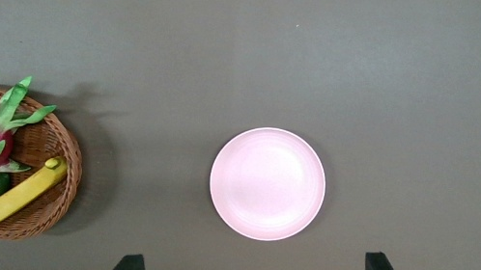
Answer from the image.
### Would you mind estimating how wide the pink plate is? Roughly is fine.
197mm

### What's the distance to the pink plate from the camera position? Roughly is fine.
654mm

